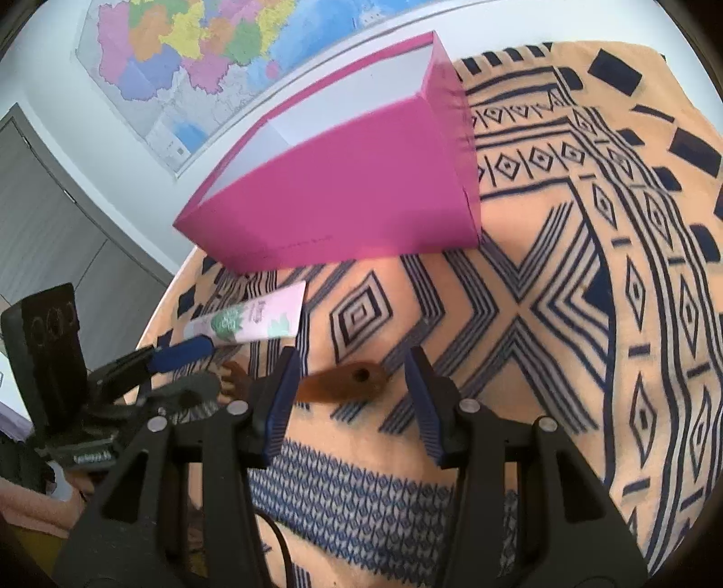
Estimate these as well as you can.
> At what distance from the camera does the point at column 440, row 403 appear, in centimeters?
7.9 centimeters
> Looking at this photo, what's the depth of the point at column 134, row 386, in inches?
6.4 inches
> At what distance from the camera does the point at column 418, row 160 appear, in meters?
0.126 meters
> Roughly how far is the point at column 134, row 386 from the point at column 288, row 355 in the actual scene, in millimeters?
167 millimeters
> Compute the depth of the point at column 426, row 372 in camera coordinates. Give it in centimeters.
9.6 centimeters
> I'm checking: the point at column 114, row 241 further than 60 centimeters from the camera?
yes
